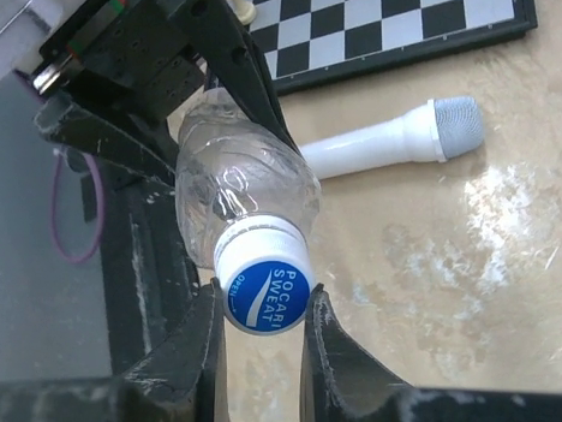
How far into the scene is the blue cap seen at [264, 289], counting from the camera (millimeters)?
Around 136 millimeters.

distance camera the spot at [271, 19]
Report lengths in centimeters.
Its depth is about 50.9 centimeters.

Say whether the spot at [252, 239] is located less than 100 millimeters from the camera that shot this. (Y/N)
N

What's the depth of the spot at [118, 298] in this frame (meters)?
0.475 meters, roughly.

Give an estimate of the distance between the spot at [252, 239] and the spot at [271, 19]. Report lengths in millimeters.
Around 422 millimeters, point to point.

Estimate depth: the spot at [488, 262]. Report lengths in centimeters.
Around 34.6 centimeters.

